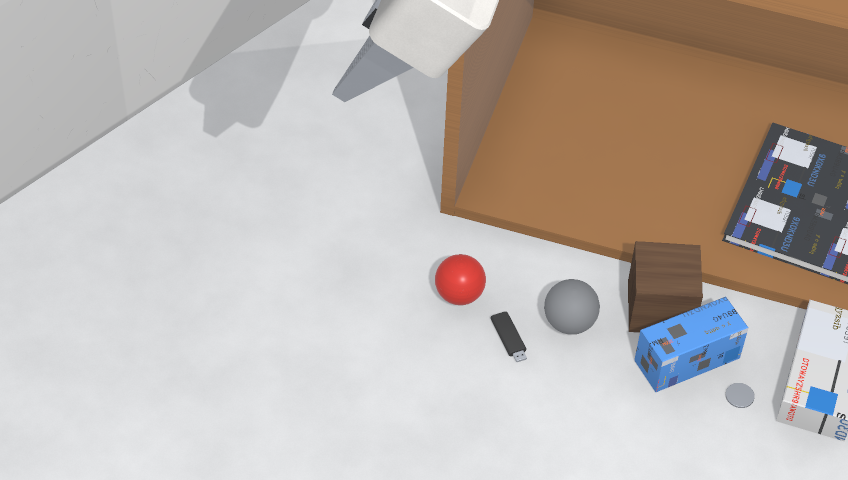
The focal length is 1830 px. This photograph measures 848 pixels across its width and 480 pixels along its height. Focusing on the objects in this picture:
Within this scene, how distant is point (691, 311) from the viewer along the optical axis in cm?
127.4

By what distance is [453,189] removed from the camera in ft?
4.425

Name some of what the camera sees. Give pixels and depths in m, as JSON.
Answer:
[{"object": "box", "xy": [690, 344], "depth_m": 1.257}, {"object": "ball", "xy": [460, 279], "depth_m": 1.293}]

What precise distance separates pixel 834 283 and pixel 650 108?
0.684 ft

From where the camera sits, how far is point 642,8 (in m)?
1.447

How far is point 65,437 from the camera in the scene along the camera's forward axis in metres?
1.241

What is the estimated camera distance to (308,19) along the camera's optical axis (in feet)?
4.917

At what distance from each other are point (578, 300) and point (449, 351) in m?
0.098

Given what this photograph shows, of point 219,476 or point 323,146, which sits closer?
point 219,476

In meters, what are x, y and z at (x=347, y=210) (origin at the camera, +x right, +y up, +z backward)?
(-0.057, 0.022, -1.373)

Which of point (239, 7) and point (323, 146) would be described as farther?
point (239, 7)

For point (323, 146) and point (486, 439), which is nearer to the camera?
point (486, 439)

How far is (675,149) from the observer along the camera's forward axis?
140.6cm

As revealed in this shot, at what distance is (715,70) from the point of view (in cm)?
146.0

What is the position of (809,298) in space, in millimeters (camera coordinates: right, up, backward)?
(278, -42, -1319)

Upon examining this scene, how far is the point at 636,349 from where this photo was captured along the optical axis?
1.282 metres

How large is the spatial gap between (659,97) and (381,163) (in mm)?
227

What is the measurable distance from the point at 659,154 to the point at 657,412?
23.0cm
